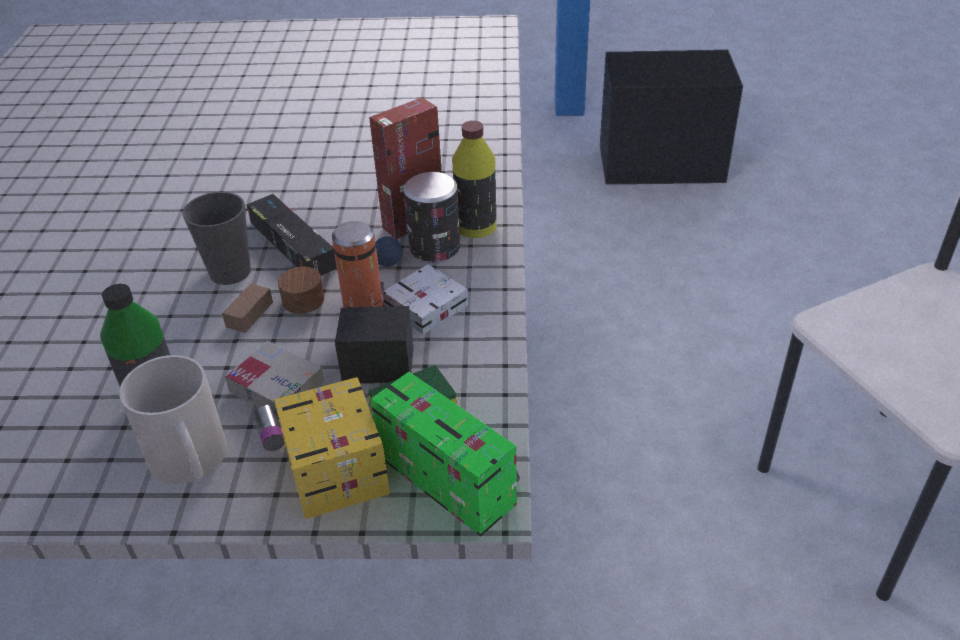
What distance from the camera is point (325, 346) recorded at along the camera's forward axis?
120.0 centimetres

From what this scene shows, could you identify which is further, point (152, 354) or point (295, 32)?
point (295, 32)

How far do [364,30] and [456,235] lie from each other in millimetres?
804

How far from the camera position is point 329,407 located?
1.003m

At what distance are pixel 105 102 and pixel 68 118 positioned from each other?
0.249 ft

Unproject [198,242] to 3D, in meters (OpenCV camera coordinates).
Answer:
(-0.380, -0.105, 1.251)

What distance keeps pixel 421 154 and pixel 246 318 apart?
13.26 inches

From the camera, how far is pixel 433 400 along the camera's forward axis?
98.7 cm

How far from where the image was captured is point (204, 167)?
153.9cm

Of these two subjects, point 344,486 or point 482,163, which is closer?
point 344,486

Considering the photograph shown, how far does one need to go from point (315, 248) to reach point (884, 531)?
145.8 centimetres

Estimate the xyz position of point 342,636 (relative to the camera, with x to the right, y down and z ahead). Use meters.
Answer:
(-0.280, 0.644, 1.888)

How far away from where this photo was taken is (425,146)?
1.311 m

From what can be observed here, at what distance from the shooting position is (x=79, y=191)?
149.5cm

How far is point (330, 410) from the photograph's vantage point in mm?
1000

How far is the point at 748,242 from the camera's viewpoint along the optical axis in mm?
2845

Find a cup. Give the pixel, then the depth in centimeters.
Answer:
(222, 238), 124.0 centimeters

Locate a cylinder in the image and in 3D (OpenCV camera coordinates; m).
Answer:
(301, 290), at (-0.237, -0.039, 1.230)

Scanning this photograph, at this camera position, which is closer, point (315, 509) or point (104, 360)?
point (315, 509)
